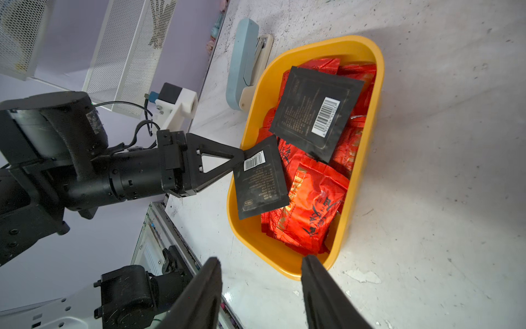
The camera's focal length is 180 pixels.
> Sideways move to line up with the storage box at (x=257, y=105), please. Give it in inches.
0.2 inches to the left
> How should the TCP move vertically in its camera image, up or down, to point straight at the storage box at (x=257, y=105)?
[a] up
[b] down
a
> Robot, how far forward along the gripper's pointing direction is the black sachet at (x=260, y=182) from your fingertips?
[a] 8.4 inches
[b] 5.5 inches
b
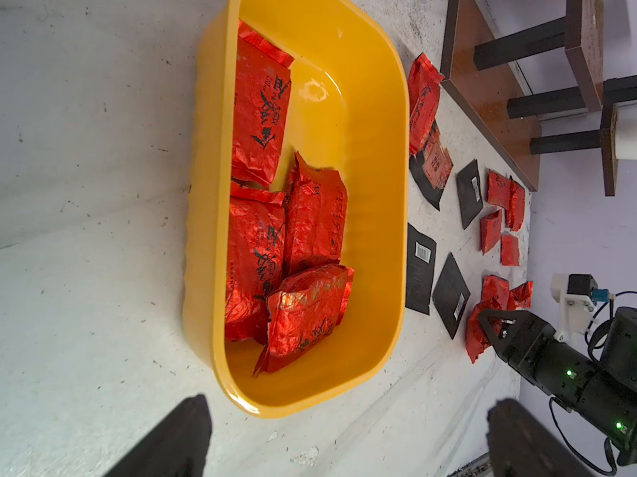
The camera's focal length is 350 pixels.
> Sideways move to line up with the storage box at (x=372, y=139), please. Give it in inches.
0.6 inches to the right
> Robot, how far forward along the gripper's pointing direction is the storage box at (x=372, y=139) from your fingertips?
[a] 36.0 inches
[b] 9.4 inches
[c] 18.4 inches
b
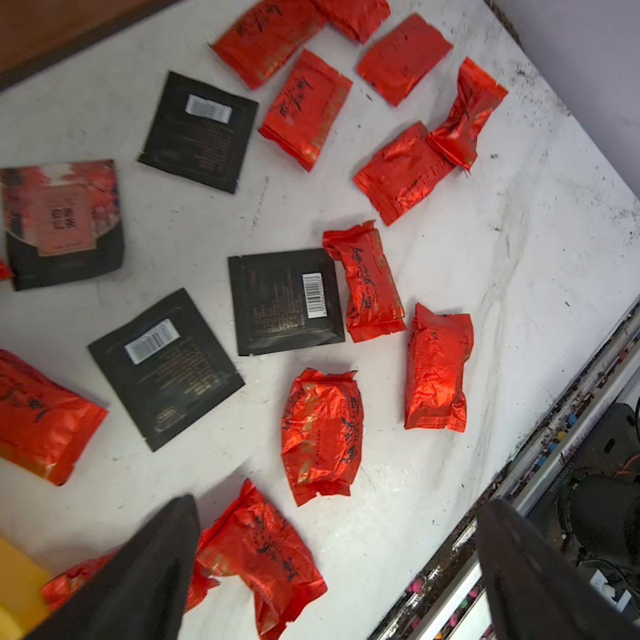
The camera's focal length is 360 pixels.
> Sideways move to line up with the reddish-brown square at (x=60, y=221), please.
[a] 8.4 inches to the right
[b] 8.4 inches to the left
b
> Robot, how far forward along the gripper's pointing direction is the reddish-brown square at (x=60, y=221) from your fingertips?
[a] 4.8 inches
[b] 8.3 inches
b
